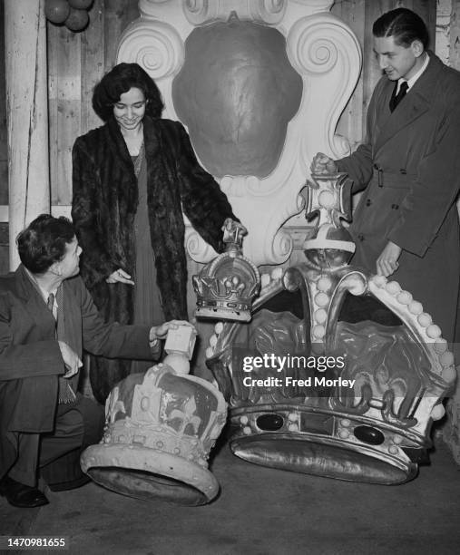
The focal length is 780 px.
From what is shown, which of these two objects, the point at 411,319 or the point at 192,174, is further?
the point at 192,174

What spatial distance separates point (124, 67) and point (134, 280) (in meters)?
0.94

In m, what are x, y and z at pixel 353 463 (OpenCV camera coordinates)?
(0.49, 0.74, 3.12)

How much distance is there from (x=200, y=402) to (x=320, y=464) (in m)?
0.82

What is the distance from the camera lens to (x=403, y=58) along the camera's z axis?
307 centimetres

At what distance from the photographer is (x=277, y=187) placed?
3.82 meters

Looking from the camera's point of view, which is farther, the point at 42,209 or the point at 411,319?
the point at 42,209

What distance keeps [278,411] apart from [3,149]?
200cm

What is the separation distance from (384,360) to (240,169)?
4.34 ft

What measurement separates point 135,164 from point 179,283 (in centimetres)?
57

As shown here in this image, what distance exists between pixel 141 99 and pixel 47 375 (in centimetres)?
133

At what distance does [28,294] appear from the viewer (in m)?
2.91

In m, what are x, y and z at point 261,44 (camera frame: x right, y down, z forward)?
(0.15, -1.10, 3.70)

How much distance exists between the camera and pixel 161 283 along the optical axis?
11.6 ft

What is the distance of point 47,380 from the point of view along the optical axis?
282cm

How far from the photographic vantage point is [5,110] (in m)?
3.91

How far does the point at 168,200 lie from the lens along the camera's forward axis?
3.51 m

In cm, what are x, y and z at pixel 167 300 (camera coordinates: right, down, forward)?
(-28, 10, 354)

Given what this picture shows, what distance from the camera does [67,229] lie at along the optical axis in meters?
2.92

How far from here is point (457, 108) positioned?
3.06 m

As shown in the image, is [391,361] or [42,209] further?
[42,209]
